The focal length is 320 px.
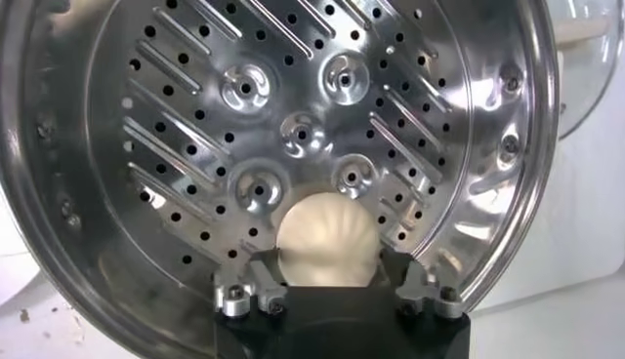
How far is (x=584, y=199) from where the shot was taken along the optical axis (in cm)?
49.1

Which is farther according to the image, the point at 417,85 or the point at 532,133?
the point at 417,85

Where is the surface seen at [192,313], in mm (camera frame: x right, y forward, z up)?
(-79, 203, -85)

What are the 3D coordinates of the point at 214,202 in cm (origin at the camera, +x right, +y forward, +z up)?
(-7.4, 23.1, -1.6)

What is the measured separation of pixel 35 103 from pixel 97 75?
0.044 metres

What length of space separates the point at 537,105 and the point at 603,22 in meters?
0.274

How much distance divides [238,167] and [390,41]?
0.145 meters

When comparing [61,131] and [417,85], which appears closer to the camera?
[61,131]

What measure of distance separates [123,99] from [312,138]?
0.127 meters

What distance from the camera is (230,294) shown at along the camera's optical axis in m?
0.145

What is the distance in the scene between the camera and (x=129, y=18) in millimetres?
195

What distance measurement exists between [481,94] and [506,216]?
0.094m

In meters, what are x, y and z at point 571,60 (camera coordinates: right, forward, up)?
(0.352, 0.436, 0.165)

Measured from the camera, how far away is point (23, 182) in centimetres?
14.7

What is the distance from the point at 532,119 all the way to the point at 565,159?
0.353 m

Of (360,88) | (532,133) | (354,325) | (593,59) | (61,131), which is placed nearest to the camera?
(354,325)

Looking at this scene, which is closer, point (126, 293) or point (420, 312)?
point (420, 312)

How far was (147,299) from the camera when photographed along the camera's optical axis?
0.620 feet

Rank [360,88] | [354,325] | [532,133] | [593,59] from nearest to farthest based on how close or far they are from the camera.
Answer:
[354,325] < [532,133] < [360,88] < [593,59]

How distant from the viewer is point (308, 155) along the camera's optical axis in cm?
23.8

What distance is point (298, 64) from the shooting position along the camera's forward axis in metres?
0.226

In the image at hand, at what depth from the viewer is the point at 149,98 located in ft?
0.687

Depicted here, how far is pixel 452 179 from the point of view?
10.38 inches
